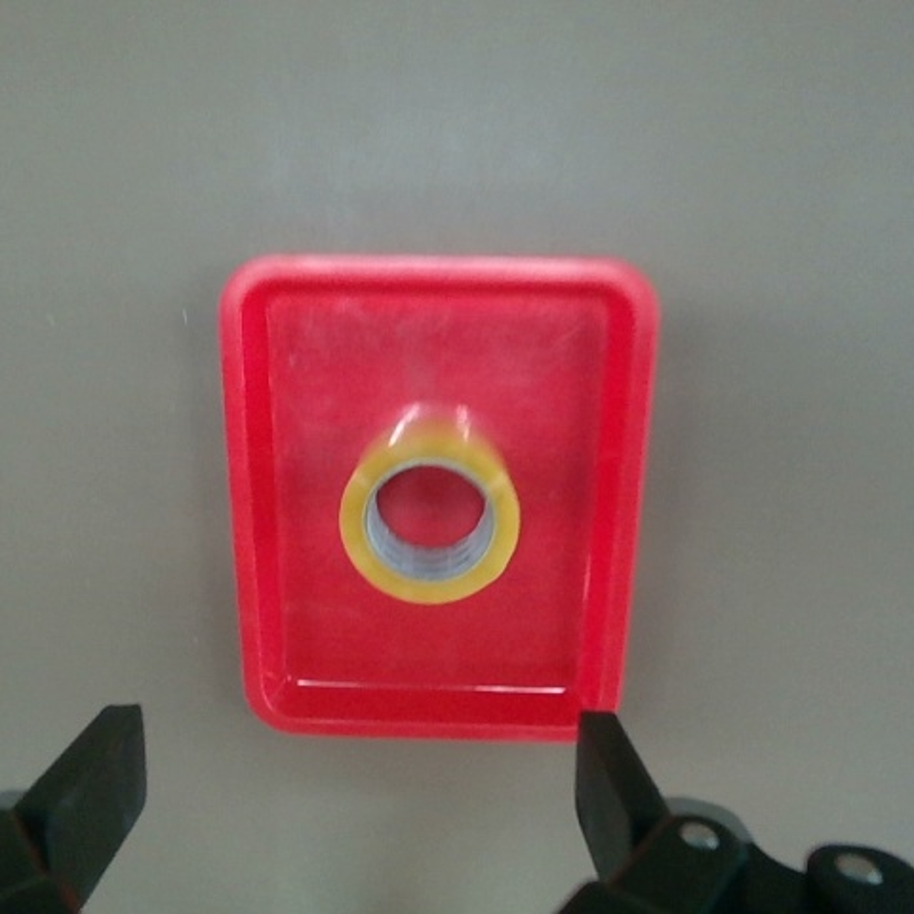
Q1. Please state which is smaller in reality, the plain red tray at (337,343) or the tape.
A1. the tape

Q2. the spot where the plain red tray at (337,343) is: what camera-relative move (left/right, up/down, forward/back) gets the tape at (414,572) there?
A2. left by 49 millimetres, then up by 149 millimetres, then back by 2 millimetres

